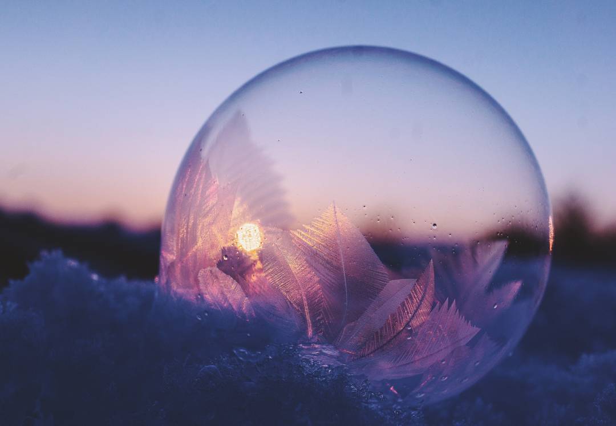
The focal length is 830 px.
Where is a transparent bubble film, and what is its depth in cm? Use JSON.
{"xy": [366, 218], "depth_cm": 14.1}
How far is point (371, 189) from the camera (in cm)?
14.1
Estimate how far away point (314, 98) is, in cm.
14.8
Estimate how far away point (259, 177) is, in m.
0.146
